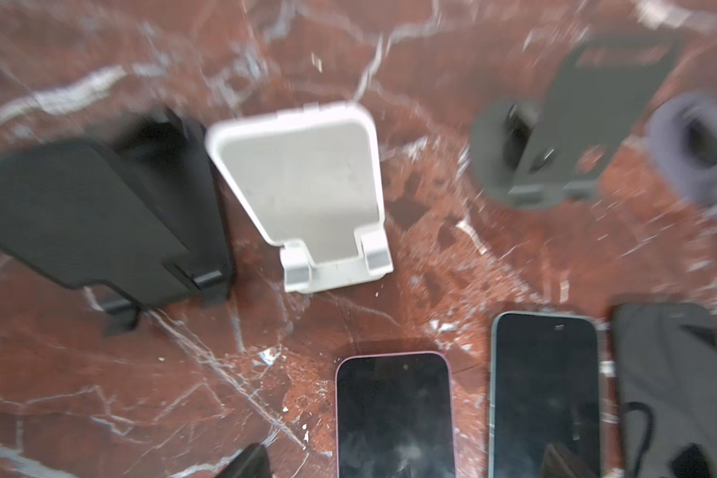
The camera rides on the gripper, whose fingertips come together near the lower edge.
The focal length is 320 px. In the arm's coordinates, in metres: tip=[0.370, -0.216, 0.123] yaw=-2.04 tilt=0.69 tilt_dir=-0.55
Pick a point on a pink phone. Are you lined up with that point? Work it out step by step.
Pink phone: at (395, 416)
Where the gripper would land if lowered vertically: (391, 410)
Error right in the image ≈ 0.002 m
Error up in the image ≈ -0.004 m
Image right, in the arm's axes = (cos(yaw), sin(yaw)) = (cos(-2.04), sin(-2.04)) = (-0.452, -0.892)
Image up, in the arm's axes = (-sin(yaw), cos(yaw)) = (0.892, -0.452)
Move = error right · image right + error up · image up = 0.002 · (-0.452, -0.892) + (-0.004) · (0.892, -0.452) = (-0.004, 0.000) m
Goal = tip + move = (0.370, -0.216) + (-0.004, 0.000) = (0.366, -0.216) m
Distance to move = √((-0.004)² + 0.000²) = 0.004 m
Lined up (within 0.02 m)? 0.004 < 0.02, so yes
